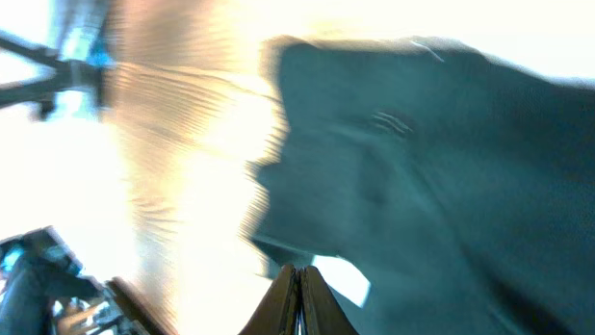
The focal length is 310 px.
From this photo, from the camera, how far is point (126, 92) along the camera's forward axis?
1.396 ft

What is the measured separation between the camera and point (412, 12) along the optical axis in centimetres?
18.0

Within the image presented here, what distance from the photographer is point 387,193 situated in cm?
20.5

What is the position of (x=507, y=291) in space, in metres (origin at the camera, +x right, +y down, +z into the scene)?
(0.114, 0.067, 0.167)

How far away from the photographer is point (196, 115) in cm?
32.9

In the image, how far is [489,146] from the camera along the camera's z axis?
16.4 cm

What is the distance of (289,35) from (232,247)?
20.9 cm

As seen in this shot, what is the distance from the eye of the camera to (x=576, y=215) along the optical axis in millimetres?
145

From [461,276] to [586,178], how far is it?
80mm

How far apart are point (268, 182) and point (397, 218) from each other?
0.384 ft

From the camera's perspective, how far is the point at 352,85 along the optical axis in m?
0.210

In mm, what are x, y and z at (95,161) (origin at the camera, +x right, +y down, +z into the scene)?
(-346, -11, 533)

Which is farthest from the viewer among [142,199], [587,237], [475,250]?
[142,199]

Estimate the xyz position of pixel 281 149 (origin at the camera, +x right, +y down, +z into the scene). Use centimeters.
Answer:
(-1.3, -1.5, 25.9)

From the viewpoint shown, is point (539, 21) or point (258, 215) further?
point (258, 215)

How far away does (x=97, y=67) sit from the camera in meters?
0.427

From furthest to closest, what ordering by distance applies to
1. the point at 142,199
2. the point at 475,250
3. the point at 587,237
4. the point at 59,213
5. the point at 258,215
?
the point at 59,213 > the point at 142,199 > the point at 258,215 > the point at 475,250 > the point at 587,237

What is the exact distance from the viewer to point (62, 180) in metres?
0.681

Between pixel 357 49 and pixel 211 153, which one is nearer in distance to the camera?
pixel 357 49

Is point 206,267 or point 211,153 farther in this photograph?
point 206,267

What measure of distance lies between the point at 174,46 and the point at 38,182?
684mm

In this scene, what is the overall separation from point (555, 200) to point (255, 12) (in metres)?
0.241

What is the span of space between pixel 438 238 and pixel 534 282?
5.0cm
